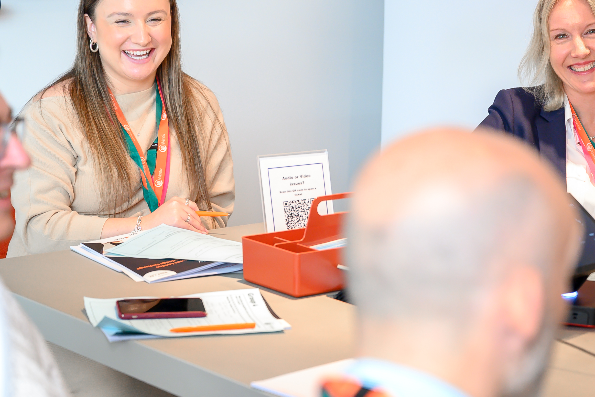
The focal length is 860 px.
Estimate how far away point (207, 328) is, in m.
1.713
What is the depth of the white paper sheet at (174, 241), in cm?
227.3
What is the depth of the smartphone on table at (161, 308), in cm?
178.0
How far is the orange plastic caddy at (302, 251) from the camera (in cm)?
201.8
